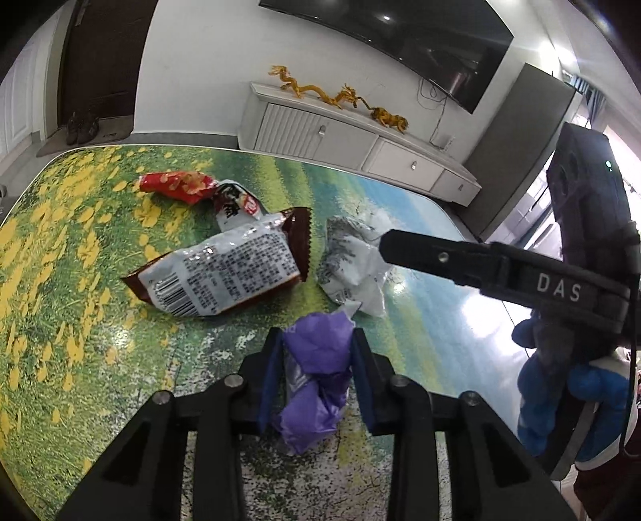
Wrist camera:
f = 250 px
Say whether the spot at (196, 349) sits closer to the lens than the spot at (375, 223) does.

yep

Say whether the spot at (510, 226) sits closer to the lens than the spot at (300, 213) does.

nope

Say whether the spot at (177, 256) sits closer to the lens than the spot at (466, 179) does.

yep

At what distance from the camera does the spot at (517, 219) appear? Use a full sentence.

The camera sees the spot at (517, 219) at a depth of 159.9 cm.

